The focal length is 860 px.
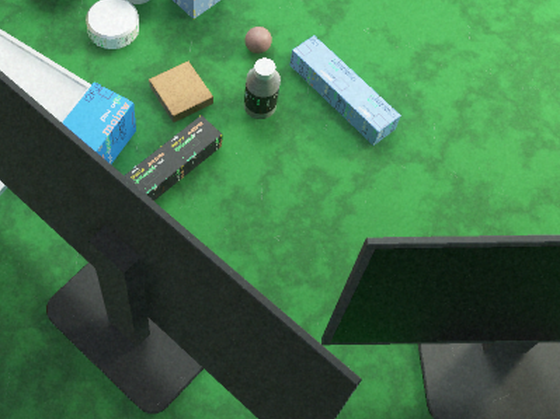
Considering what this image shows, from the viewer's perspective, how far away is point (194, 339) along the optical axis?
1010 mm

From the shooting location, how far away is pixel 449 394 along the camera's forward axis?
1.17 metres

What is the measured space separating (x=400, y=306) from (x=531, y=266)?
151 millimetres

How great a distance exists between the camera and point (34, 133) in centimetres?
87.7

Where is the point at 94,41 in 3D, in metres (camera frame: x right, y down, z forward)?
(-0.298, -0.272, 1.358)

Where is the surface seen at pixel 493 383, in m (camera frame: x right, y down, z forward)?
(0.272, 0.224, 1.179)

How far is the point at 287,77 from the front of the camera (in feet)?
4.50

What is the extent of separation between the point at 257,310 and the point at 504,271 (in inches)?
10.67

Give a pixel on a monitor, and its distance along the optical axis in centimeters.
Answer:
(145,272), 95.4 centimeters

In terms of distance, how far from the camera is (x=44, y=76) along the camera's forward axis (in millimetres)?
1330

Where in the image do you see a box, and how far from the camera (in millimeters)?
(344, 90), 1321 millimeters

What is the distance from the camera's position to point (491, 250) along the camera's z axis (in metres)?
0.84

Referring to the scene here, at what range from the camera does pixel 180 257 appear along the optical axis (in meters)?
0.82

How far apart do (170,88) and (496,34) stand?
0.54 m

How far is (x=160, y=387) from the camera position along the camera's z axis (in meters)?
1.13
